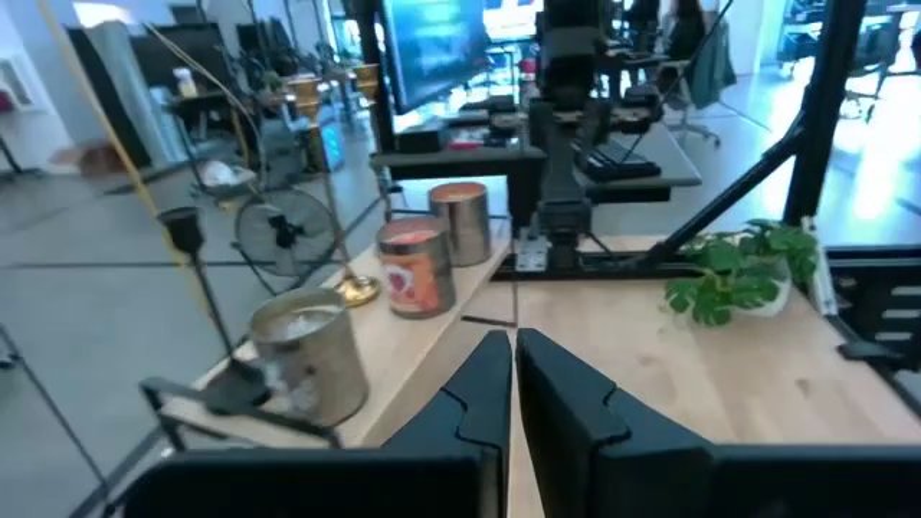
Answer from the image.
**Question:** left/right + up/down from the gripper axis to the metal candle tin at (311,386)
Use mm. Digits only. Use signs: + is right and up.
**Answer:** -126, -150

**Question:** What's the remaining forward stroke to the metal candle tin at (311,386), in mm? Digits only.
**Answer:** 200

